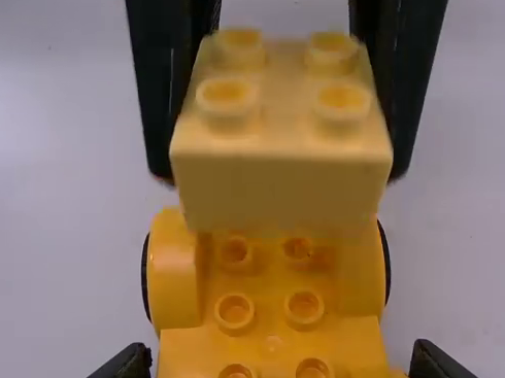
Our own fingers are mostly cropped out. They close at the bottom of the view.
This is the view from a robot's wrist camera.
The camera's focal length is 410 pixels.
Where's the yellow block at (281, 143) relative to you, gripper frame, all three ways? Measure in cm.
left by 0.0 cm / up by 5.6 cm / back by 1.1 cm
